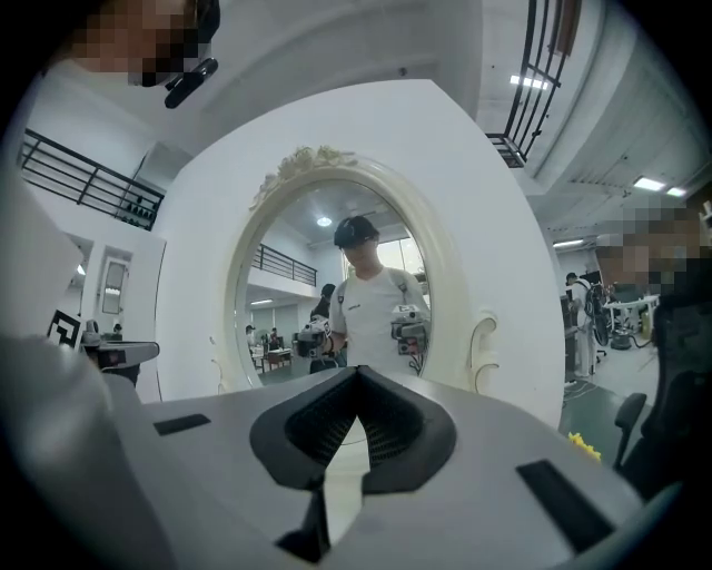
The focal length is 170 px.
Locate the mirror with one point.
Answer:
(324,279)

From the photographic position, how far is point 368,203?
1.023ft

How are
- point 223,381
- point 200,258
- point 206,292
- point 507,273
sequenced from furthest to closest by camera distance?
point 200,258, point 206,292, point 223,381, point 507,273

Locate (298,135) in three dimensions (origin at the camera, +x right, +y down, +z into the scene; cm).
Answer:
(-20.3, -52.0, 45.5)

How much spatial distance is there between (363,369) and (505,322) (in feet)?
0.791

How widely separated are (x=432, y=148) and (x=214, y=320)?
26.94 inches

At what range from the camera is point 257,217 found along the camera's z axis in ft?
1.275

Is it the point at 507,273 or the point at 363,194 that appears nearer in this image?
the point at 507,273

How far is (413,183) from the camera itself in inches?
11.10

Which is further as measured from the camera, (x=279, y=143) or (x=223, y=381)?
(x=279, y=143)

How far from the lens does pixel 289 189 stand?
0.371 metres

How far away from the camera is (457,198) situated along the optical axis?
0.263 m

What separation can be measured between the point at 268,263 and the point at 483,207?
1.543ft

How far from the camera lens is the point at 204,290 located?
16.55 inches

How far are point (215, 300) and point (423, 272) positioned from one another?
0.510 meters

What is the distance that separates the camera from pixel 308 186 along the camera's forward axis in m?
0.365

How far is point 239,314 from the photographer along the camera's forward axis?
0.373 meters

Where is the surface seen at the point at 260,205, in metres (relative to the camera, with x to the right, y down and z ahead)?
(-0.248, -0.204, 0.376)
